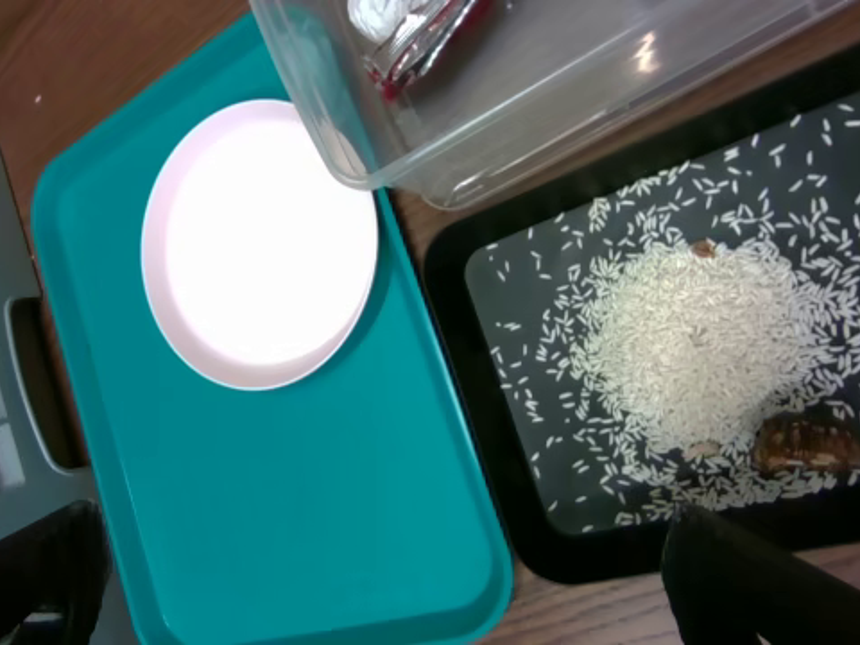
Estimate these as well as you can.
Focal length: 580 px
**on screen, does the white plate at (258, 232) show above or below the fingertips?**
The white plate at (258, 232) appears above the fingertips in the picture.

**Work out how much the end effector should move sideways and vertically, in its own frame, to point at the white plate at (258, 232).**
You'd move 8.6 centimetres to the left and 3.8 centimetres down.

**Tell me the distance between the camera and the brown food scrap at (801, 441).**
I'd estimate 25.6 centimetres.

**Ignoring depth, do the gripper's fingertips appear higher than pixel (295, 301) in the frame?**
No.

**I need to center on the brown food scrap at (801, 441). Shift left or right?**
Right, I think.

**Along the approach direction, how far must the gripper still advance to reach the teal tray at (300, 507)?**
22.7 centimetres or so.

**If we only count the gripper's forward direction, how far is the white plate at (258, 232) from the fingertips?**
About 31.0 centimetres along the axis.

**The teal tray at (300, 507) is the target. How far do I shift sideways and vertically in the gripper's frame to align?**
The sideways and vertical offset from the gripper's axis to the teal tray at (300, 507) is 5.7 centimetres to the left and 20.3 centimetres down.

